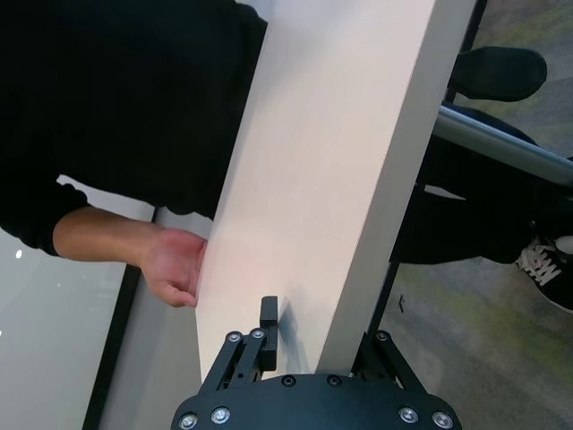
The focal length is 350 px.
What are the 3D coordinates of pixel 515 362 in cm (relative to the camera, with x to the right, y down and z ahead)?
(60.4, 37.2, 90.2)

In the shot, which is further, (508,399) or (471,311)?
(471,311)

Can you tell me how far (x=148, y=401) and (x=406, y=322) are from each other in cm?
103.9

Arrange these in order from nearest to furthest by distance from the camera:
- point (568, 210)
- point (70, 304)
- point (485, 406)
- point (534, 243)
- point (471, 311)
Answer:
point (568, 210) → point (534, 243) → point (485, 406) → point (471, 311) → point (70, 304)

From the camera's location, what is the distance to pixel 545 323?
2.803 feet

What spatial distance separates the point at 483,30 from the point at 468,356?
3.987 feet

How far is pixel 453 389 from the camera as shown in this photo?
3.466 ft

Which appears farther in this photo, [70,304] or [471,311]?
[70,304]

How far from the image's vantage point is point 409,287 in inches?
54.48

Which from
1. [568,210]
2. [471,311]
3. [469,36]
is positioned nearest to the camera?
[568,210]

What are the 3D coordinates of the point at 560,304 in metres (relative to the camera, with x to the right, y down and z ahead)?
(0.629, 0.193, 0.788)

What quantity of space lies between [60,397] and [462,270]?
1464mm

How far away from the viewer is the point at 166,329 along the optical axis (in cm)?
131.3

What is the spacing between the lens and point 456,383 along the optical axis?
3.459ft

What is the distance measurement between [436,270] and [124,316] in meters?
1.138

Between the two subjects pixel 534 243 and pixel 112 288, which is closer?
pixel 534 243

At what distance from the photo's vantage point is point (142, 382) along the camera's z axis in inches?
52.02

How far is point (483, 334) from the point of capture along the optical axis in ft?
3.319

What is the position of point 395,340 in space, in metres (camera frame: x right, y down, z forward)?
(0.445, 0.481, 1.379)

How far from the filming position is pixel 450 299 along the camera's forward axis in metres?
1.165

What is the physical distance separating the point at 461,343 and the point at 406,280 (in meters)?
0.362

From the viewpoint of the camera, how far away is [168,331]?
1317 millimetres

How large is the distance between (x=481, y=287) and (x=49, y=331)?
142.2 centimetres
